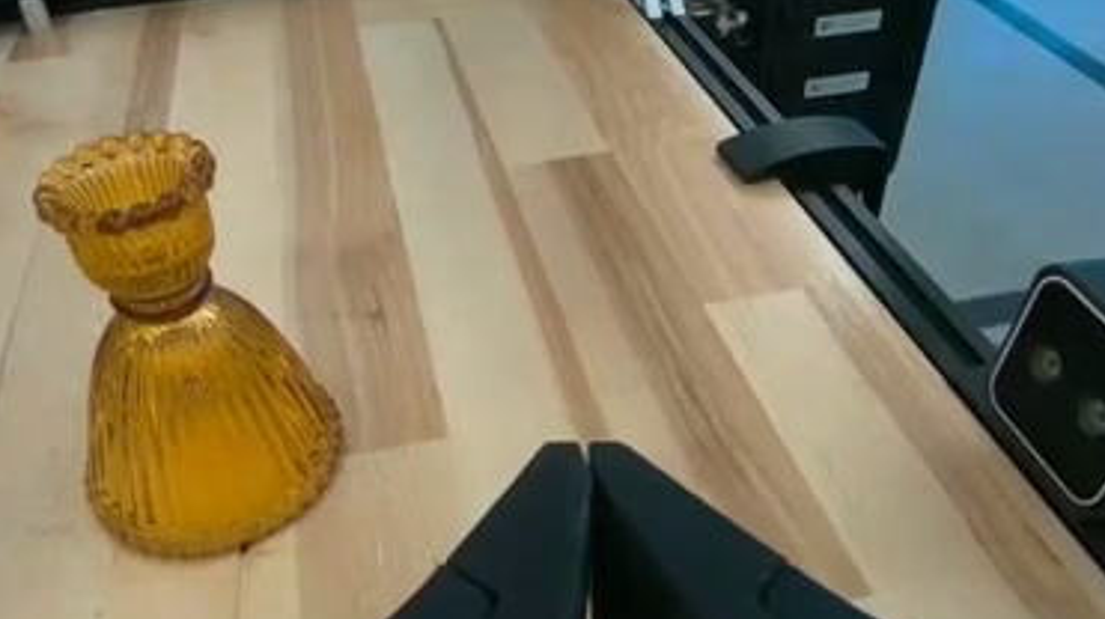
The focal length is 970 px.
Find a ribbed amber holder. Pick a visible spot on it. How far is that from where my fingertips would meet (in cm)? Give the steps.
Where the fingertips would meet: at (590, 494), depth ≈ 11.0 cm
Ribbed amber holder: at (212, 409), depth ≈ 24.8 cm
Forward = object depth - fingertip depth = 24.8 - 11.0 = 13.8 cm
Right of the fingertips ≈ -8.4 cm
Down from the fingertips ≈ 0.2 cm
Total distance = √(forward² + right² + down²) = √(13.8² + (-8.4)² + 0.2²) = 16.2 cm
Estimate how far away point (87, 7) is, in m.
0.590
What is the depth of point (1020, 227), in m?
1.984
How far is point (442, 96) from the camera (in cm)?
47.5
